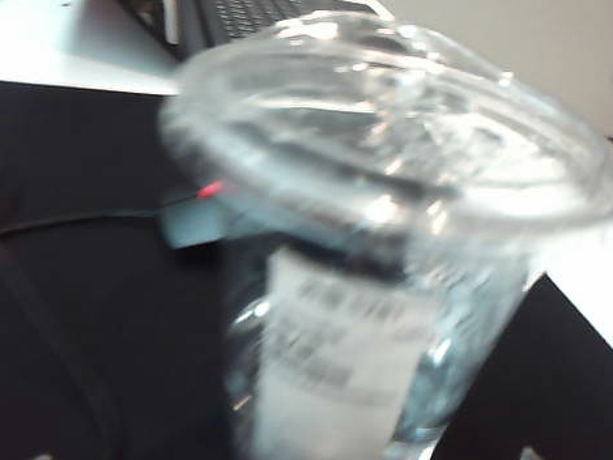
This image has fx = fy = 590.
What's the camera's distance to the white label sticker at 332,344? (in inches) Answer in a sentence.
The z-distance from the camera to the white label sticker at 332,344 is 4.6 inches.
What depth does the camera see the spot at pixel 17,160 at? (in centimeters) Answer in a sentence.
The range from the camera to the spot at pixel 17,160 is 28.9 centimeters.
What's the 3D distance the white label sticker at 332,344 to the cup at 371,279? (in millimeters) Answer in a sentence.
Measured in 3D, the distance from the white label sticker at 332,344 to the cup at 371,279 is 20 millimeters.
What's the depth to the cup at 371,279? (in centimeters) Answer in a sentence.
The z-distance from the camera to the cup at 371,279 is 10.4 centimeters.
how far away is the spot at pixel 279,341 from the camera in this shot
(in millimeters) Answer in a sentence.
Looking through the camera, the spot at pixel 279,341 is about 125 millimeters away.
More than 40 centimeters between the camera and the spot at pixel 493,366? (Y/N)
N
